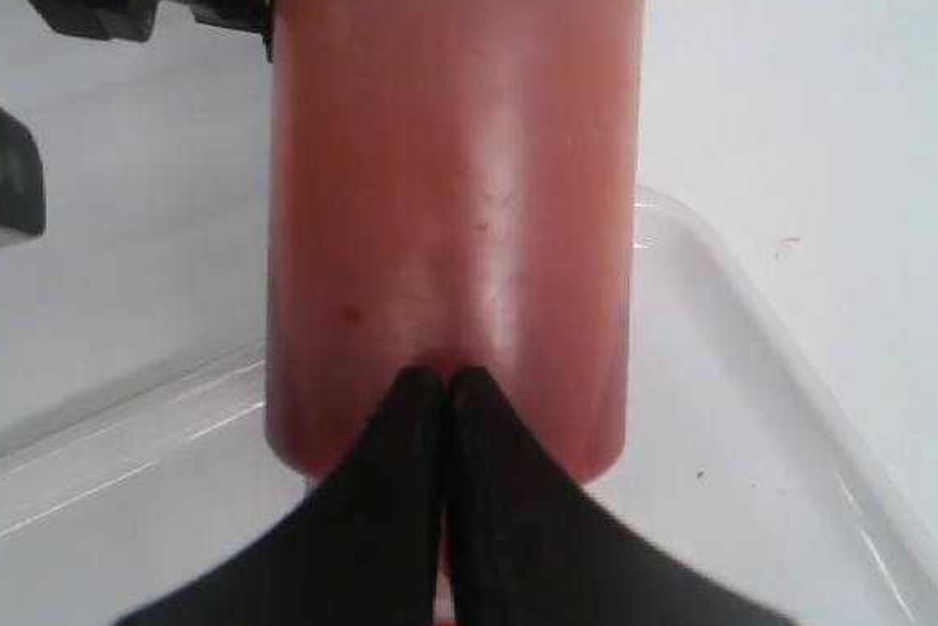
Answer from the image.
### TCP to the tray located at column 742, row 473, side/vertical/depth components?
8.7 cm right, then 6.8 cm down, then 9.2 cm forward

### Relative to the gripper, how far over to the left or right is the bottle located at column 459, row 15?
0.3 cm right

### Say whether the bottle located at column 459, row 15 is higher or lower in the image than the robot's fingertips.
higher

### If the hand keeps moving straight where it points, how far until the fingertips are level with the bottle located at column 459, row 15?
about 2.3 cm

